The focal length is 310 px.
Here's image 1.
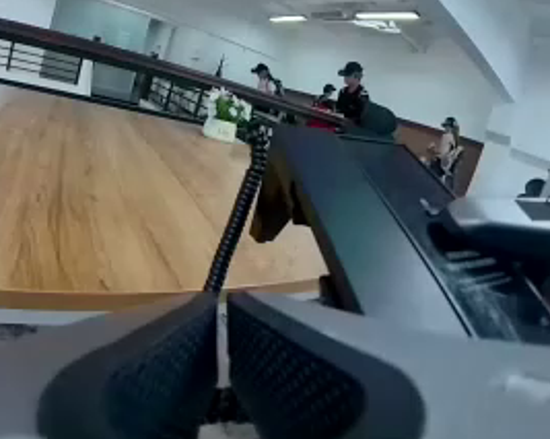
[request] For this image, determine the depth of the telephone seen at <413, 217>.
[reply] ~0.6 feet
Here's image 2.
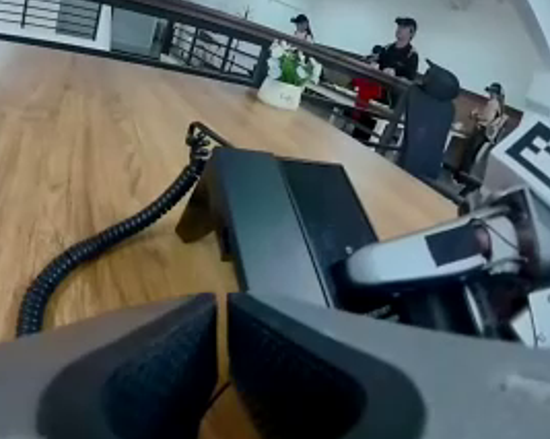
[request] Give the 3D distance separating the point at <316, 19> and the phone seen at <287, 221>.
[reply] ~20.2 feet
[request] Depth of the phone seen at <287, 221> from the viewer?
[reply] ~0.6 feet
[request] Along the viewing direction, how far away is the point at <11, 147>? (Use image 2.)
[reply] ~0.8 feet
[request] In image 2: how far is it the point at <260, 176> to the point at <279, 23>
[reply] ~19.6 feet
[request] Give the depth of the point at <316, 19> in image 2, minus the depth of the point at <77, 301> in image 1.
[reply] 15.8 feet
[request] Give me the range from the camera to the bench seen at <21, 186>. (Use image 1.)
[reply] ~1.1 feet
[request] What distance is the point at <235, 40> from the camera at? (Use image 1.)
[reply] ~16.3 feet
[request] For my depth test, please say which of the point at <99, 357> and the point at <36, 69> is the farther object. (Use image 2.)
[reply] the point at <36, 69>
